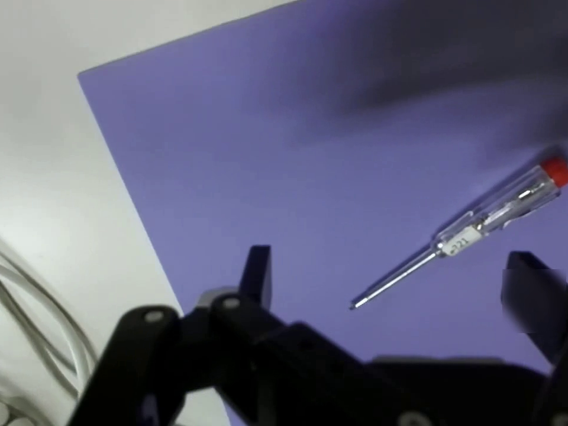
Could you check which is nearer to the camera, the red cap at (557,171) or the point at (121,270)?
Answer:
Closer: the red cap at (557,171)
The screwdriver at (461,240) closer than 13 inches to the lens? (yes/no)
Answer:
yes
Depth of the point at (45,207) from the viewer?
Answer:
Roughly 291 millimetres from the viewpoint.
